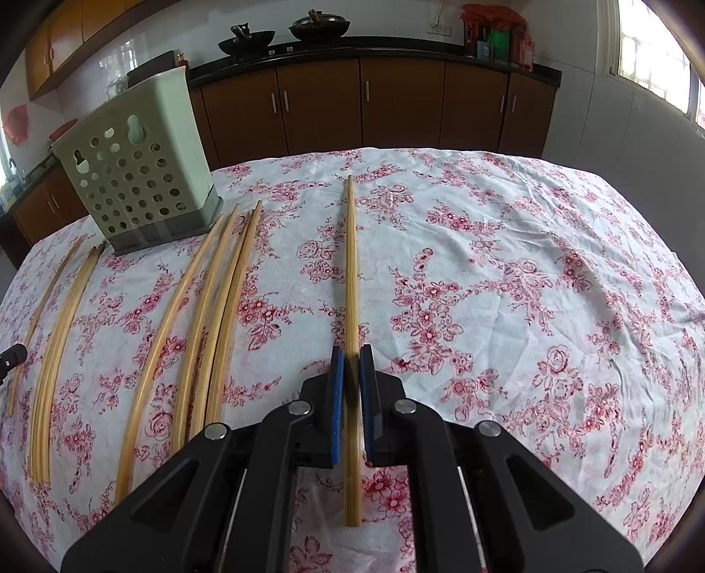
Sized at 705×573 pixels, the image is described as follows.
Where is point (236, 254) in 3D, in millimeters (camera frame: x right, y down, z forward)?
(-80, -22, 178)

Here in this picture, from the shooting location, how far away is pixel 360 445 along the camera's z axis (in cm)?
10.3

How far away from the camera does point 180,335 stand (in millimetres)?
141

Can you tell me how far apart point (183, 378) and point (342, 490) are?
0.321 ft

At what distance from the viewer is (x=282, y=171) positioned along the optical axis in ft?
0.89

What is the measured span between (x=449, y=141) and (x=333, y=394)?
151.2cm

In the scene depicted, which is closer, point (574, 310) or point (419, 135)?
point (574, 310)

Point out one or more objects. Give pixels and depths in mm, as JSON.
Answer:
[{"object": "table", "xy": [529, 265], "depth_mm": 170}]

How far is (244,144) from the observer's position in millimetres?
1152

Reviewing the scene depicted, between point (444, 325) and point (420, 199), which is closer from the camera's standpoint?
point (444, 325)

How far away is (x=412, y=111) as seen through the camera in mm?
1114

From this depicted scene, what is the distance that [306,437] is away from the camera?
0.230 feet

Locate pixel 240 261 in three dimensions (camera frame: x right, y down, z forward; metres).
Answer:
(-0.077, -0.017, 0.176)

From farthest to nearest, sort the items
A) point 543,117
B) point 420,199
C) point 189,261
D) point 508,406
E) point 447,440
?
point 543,117, point 420,199, point 189,261, point 508,406, point 447,440

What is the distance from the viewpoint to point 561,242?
181 mm

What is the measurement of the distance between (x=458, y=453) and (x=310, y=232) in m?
0.17

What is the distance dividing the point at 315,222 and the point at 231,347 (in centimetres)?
11.6

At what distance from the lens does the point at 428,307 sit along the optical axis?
150 millimetres
